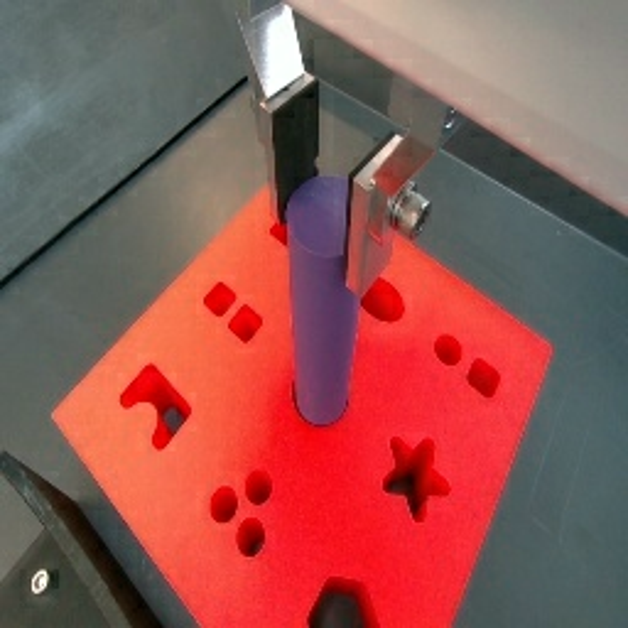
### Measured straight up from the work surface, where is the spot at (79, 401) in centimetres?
4.9 centimeters

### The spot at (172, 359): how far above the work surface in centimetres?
5.0 centimeters

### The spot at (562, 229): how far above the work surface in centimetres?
0.0 centimeters

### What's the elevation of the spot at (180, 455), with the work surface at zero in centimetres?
4.9 centimeters

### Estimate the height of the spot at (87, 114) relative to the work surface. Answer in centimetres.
4.1 centimeters

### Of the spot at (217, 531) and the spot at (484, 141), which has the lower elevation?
The spot at (484, 141)

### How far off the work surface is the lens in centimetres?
26.6 centimeters

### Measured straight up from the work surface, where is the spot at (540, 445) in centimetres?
0.0 centimeters

